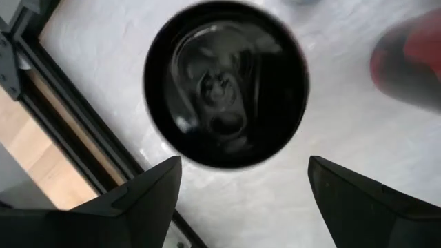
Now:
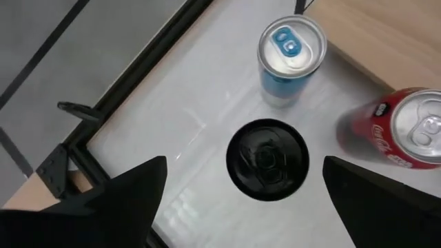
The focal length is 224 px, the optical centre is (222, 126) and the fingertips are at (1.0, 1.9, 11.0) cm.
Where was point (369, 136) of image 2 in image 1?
[436, 65]
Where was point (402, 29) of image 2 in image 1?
out of view
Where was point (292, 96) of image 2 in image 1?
out of view
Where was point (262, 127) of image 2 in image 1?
[221, 22]
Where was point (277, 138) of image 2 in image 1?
[251, 48]
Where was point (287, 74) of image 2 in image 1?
out of view
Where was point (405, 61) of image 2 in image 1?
out of view
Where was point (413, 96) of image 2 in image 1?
out of view
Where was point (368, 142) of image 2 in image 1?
[433, 75]
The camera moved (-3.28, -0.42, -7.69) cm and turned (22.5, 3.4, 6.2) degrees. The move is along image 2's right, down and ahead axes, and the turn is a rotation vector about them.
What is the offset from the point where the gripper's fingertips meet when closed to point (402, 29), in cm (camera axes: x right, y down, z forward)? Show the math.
Match in image 1: out of view, so can't triangulate
Estimated depth ≈ 23.2 cm
Right of the camera ≈ 19.0 cm
Down from the camera ≈ -10.1 cm
From the fingertips = (right, down, depth) - fingertips = (19.0, -10.1, 23.2) - (1.0, 1.9, 11.0) = (18.0, -12.0, 12.2) cm
If I closed now, would that point be between the fingertips? no
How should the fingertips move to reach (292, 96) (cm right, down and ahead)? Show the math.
Match in image 1: out of view, so can't triangulate
Estimated depth ≈ 23.0 cm
Right of the camera = (x - centre x) * depth / focal length = (292 - 222) * 23.0 / 224 = 7.2 cm
Down from the camera = (y - centre y) * depth / focal length = (96 - 126) * 23.0 / 224 = -3.1 cm
From the fingertips = (right, down, depth) - fingertips = (7.2, -3.1, 23.0) - (1.0, 1.9, 11.0) = (6.2, -5.0, 12.0) cm
If I closed now, would that point be between the fingertips? no
